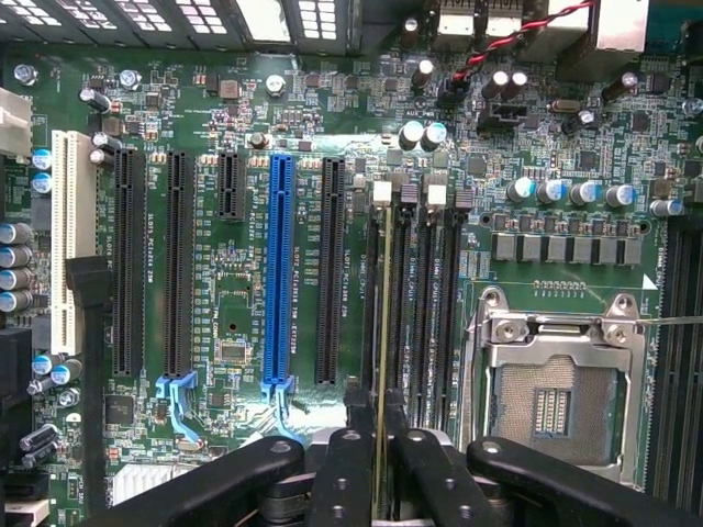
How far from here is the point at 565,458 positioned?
18.2 centimetres

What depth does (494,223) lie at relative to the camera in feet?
0.587

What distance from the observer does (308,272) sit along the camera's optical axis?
0.588 feet

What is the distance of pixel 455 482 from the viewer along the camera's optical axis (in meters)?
0.086

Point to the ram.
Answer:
(386, 328)

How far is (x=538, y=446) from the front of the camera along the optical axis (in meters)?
0.181

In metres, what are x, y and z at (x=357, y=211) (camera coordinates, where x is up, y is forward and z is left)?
(0.024, 0.178, -0.003)

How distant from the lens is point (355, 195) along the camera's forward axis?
0.178m

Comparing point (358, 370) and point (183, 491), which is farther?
point (358, 370)

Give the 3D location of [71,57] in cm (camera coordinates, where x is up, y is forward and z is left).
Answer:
(8.6, 17.4, 11.3)

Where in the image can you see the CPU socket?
(555,406)

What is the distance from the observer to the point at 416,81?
17.2 centimetres

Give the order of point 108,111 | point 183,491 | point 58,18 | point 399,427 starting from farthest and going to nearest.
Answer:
point 108,111 → point 58,18 → point 399,427 → point 183,491

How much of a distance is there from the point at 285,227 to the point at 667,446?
18.7 cm

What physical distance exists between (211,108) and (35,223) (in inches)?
3.34

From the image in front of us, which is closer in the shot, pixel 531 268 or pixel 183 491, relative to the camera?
pixel 183 491

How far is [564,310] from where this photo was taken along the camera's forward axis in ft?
0.594

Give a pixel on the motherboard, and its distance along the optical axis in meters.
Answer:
[231,275], 0.179 meters

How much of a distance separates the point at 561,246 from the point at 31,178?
0.219 meters

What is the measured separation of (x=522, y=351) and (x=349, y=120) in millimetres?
118
